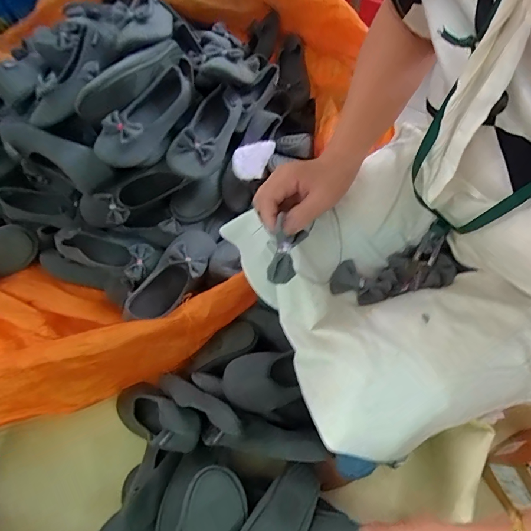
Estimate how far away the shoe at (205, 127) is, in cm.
72.5
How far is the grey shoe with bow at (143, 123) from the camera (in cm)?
67.4
